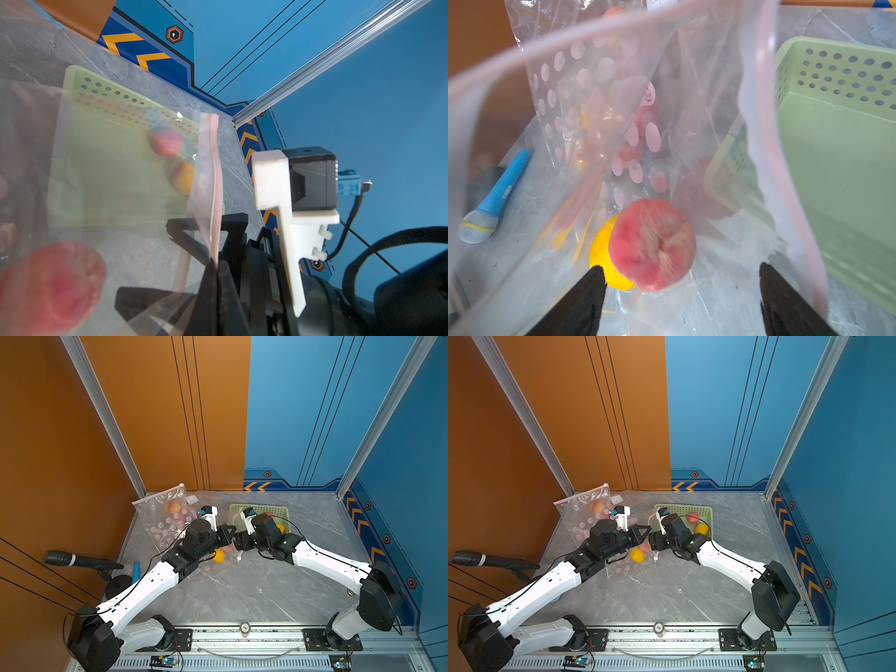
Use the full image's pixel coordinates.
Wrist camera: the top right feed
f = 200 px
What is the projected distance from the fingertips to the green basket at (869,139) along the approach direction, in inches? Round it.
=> 7
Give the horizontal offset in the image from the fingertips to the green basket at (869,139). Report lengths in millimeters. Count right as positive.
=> +226
